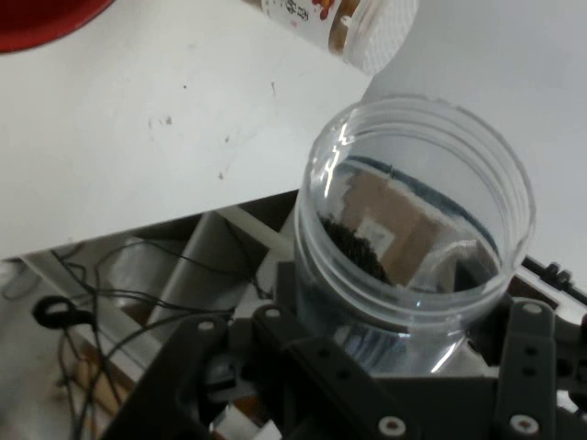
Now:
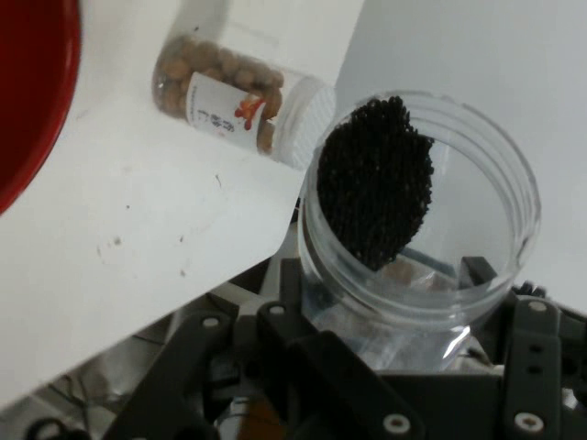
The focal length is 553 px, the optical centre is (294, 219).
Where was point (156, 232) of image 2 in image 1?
[205, 124]
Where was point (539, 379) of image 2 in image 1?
on the gripper
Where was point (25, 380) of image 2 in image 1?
[57, 236]
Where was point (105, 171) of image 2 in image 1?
[171, 41]
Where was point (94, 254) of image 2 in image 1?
[145, 127]
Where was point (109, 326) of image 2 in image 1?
[144, 207]
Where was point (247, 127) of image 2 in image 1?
[322, 17]
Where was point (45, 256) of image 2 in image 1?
[99, 112]
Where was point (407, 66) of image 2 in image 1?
[479, 23]
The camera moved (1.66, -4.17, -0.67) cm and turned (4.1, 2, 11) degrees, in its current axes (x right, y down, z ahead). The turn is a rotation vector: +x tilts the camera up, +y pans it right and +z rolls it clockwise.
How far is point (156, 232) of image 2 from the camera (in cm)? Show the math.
Same point in image 1: (205, 124)
Lens distortion: small
Corrected for the turn = (205, 124) rotated by (-4.1, -2, -11) degrees = (173, 184)
Shift in y = 184 - 232 = -48 px
Pixels from centre = 184 - 219 = -35 px
Depth = (focal length · move down - pixels from centre · move ahead) / shift = (553 · (-4.17) - (-35) · (-0.67)) / (-48) = (-2306.01 - 23.45) / (-48) = -2329.46 / (-48) = 48.5 cm
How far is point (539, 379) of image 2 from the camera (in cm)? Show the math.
Same point in image 1: it moves with the camera, so can't triangulate
Estimated depth ≈ 10.8 cm
